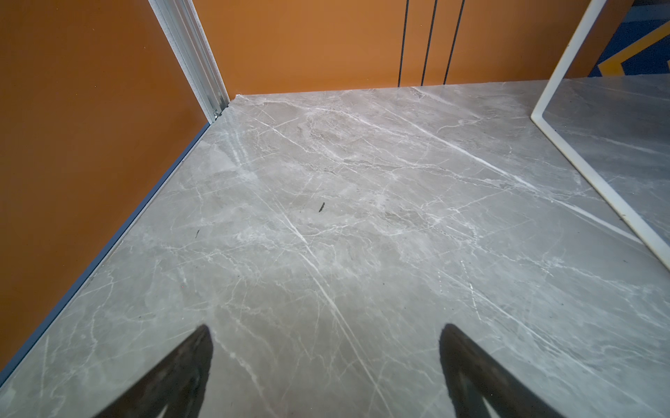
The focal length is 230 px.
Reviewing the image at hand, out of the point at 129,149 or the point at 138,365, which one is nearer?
the point at 138,365

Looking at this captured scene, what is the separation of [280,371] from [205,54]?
460 mm

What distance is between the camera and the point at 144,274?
20.7cm

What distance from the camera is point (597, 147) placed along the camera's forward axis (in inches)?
9.52

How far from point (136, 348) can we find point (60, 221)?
7.08 inches

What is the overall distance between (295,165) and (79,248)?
0.254 m

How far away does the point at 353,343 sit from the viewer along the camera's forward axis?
0.503 ft

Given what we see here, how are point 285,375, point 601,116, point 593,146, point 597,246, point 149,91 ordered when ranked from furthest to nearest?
point 149,91 > point 601,116 > point 593,146 > point 597,246 > point 285,375

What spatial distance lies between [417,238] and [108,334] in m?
0.250

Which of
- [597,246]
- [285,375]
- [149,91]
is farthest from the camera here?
[149,91]

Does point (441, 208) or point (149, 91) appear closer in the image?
point (441, 208)

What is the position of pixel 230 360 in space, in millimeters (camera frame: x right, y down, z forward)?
(-64, 96, 156)

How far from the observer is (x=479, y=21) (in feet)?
1.086

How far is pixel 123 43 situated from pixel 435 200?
1.365 feet

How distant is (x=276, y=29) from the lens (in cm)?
37.2

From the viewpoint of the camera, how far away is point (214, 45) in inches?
15.76

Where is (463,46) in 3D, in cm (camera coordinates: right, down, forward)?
(20.7, -22.4, 35.3)

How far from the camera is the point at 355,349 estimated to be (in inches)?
5.98

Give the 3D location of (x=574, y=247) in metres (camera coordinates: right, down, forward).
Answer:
(0.188, 0.030, 0.178)

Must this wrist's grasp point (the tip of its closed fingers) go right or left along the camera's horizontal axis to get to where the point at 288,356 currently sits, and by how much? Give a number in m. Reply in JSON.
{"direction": "left", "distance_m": 0.024}

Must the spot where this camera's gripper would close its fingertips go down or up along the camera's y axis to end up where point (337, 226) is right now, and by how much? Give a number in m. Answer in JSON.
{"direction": "up", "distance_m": 0.032}

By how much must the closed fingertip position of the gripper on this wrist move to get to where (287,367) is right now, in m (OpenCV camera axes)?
(-0.024, 0.046, 0.055)

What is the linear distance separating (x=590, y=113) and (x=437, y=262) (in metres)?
0.285

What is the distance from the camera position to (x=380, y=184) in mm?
244

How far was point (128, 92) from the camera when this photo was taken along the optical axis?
308 millimetres

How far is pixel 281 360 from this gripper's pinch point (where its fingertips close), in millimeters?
78
